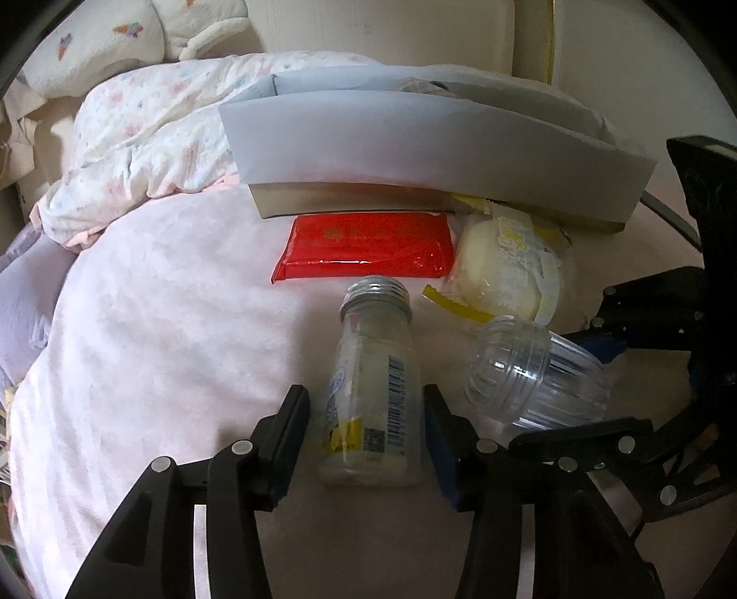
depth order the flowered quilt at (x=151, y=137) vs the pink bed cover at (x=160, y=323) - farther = flowered quilt
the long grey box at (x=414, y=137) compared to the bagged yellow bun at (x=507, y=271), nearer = bagged yellow bun
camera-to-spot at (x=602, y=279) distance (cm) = 17.3
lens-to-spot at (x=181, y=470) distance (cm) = 6.2
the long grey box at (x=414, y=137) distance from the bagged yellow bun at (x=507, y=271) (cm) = 11.8
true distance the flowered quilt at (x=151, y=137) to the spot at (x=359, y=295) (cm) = 43.3
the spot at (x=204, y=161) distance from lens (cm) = 28.4
